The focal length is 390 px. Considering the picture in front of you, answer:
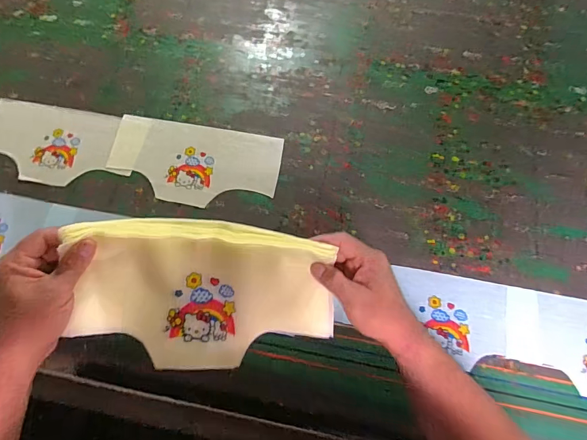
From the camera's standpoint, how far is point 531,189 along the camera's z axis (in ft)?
2.193

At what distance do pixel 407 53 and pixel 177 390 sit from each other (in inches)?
28.86

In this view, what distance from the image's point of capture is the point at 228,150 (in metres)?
0.678

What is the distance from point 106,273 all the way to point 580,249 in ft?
2.257

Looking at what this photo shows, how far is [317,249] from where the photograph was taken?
0.440m

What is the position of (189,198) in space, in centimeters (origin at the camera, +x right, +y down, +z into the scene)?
(-17.9, -3.7, 64.7)

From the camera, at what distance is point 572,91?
758 mm

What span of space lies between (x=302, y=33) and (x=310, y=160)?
29.3 cm

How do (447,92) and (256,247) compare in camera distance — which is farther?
(447,92)

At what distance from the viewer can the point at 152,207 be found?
0.637 m

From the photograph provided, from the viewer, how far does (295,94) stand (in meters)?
0.730

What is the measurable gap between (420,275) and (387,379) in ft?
0.554

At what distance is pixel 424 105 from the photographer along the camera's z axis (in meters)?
0.731

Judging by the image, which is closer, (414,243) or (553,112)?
(414,243)

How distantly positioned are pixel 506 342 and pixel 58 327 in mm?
598

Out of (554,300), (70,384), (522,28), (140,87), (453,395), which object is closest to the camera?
(453,395)

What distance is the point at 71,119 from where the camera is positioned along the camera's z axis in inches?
27.23

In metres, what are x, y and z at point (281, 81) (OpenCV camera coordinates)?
(-0.025, -0.265, 0.739)

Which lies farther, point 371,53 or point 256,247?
point 371,53

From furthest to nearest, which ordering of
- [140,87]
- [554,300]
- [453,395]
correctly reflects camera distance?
[140,87]
[554,300]
[453,395]

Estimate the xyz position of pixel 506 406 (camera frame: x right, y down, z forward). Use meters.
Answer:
(0.298, 0.264, 0.571)

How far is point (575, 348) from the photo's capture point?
0.594 metres

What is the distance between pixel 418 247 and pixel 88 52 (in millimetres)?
731
